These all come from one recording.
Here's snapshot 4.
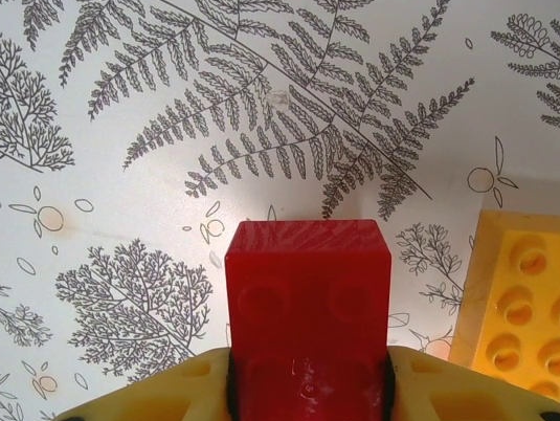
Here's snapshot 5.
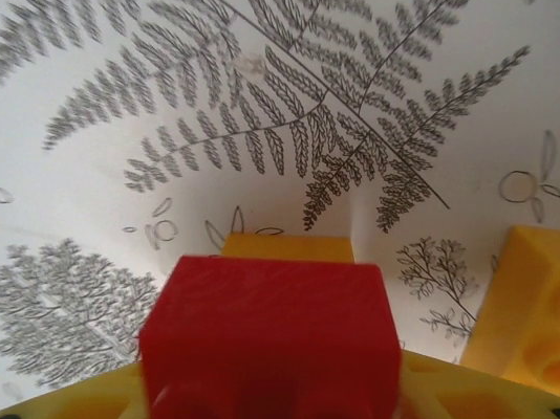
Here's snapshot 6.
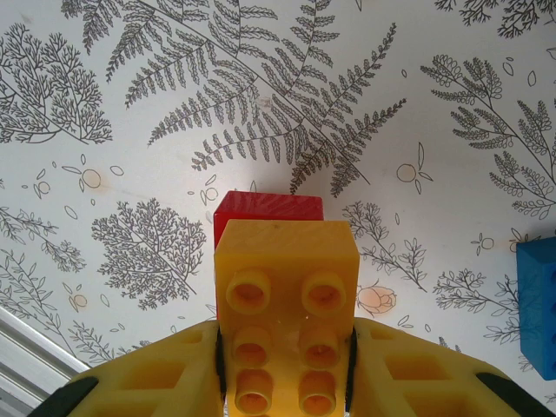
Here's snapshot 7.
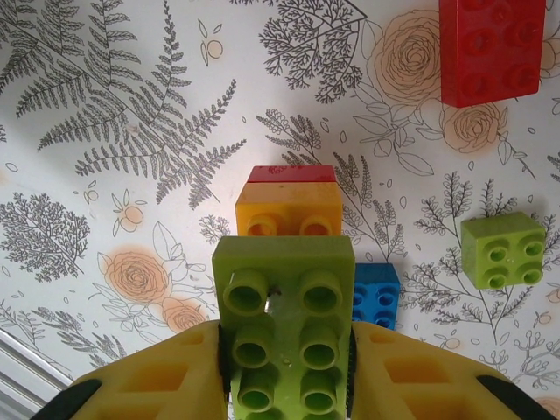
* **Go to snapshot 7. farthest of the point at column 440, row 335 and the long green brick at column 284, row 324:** point at column 440, row 335
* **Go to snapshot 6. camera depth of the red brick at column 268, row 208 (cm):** 11.2
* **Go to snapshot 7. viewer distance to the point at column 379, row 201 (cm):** 18.0
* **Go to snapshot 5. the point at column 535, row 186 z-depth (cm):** 9.6
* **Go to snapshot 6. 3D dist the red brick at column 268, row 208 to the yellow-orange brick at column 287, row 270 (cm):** 3.8
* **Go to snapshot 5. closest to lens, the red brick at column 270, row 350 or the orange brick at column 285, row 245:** red brick
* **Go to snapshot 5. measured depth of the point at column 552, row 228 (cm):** 10.0
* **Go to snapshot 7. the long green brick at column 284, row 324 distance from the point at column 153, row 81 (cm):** 13.5
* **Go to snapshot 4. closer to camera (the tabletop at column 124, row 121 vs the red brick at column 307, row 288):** red brick
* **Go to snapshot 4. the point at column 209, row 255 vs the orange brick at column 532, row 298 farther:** point at column 209, row 255
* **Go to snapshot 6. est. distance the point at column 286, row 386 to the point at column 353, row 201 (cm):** 8.8
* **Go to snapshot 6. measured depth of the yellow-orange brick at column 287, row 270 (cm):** 7.7
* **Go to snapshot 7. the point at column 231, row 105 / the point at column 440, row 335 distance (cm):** 18.7
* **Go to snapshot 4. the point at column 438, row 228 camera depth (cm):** 13.1
